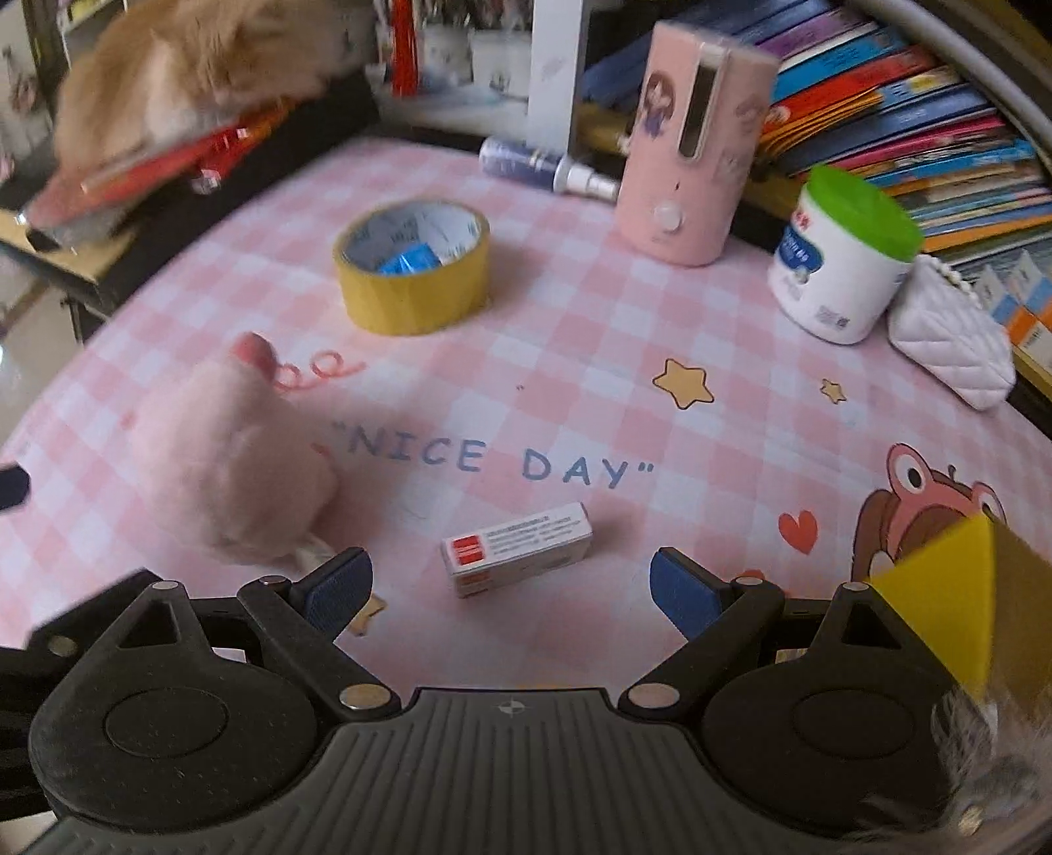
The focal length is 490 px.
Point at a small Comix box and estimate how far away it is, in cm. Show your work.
Position in the image: (505, 553)
Edge pixels: (448, 569), (591, 528)
Size in the image = √((591 - 448)² + (569 - 528)²) = 149 px
Actual size ≈ 5.4 cm
Distance from the camera = focal length · actual size / size in the image = 490 · 5.4 / 149 = 17.8 cm
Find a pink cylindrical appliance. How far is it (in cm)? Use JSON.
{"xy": [707, 84], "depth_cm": 20.5}
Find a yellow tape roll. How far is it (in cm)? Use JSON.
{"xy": [411, 304], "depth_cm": 24.8}
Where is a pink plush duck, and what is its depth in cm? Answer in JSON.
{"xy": [235, 479], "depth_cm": 14.5}
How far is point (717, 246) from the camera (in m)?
0.308
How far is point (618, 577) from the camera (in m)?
0.197
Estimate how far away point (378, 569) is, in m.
0.195
